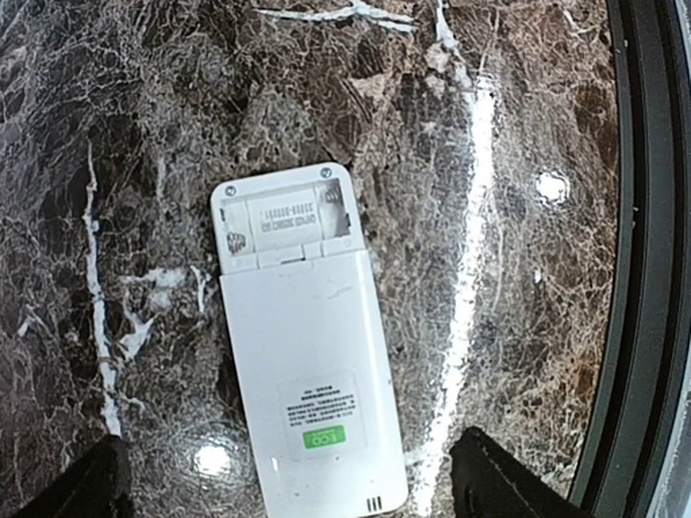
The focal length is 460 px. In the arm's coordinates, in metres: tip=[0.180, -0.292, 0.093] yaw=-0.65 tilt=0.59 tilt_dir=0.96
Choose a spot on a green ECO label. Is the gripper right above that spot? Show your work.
Green ECO label: pixel (327, 436)
Where the gripper would land: (296, 397)
Gap right in the image ≈ 0.011 m
Gap up in the image ≈ -0.014 m
Image right, in the arm's axes = (cos(yaw), sin(yaw)) = (cos(-0.65), sin(-0.65)) = (0.796, -0.605)
Image up, in the arm's axes = (-sin(yaw), cos(yaw)) = (0.605, 0.796)
Move = gap right × image right + gap up × image up = 0.011 × (0.796, -0.605) + (-0.014) × (0.605, 0.796) = (0.000, -0.018) m
Goal = tip + move = (0.180, -0.292) + (0.000, -0.018) = (0.180, -0.310) m
Distance to move = √(0.000² + (-0.018)²) = 0.018 m
Lined up (within 0.02 m)? 0.018 < 0.02, so yes
